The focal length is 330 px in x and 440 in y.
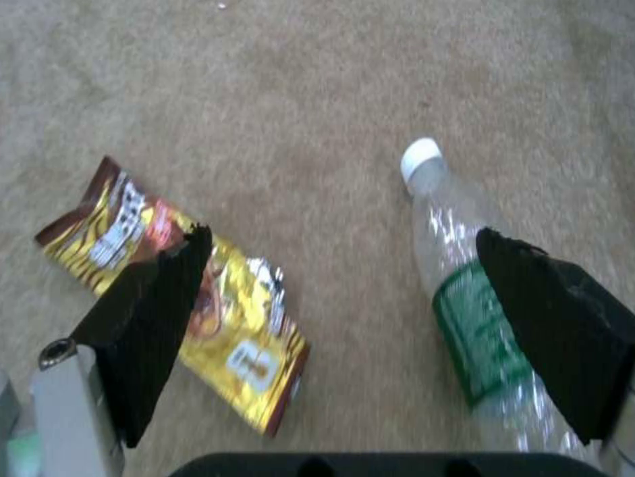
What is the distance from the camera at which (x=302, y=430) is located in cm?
20.2

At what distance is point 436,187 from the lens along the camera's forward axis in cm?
22.7

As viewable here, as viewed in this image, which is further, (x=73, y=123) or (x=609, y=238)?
(x=73, y=123)

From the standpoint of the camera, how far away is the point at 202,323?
0.220 meters

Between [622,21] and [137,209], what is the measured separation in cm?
52.5

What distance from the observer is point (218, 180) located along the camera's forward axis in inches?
11.16

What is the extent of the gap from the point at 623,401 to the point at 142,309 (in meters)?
0.110

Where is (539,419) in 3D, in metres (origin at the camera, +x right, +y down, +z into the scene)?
(0.105, 0.064, 0.153)

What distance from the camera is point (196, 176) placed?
0.937 feet

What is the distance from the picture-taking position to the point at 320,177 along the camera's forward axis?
0.284 m

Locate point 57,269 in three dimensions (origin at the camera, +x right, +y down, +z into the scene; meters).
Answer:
(-0.197, 0.018, 0.249)

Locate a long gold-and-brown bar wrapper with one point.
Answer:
[244,312]

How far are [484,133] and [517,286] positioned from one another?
23.9 cm

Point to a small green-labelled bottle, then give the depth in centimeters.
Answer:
[467, 332], 17.7 centimeters

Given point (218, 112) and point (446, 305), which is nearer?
point (446, 305)

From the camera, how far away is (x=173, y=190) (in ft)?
0.916

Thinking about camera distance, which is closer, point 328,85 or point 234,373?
point 234,373

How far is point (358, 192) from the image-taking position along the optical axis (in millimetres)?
277

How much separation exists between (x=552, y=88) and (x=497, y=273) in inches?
12.01
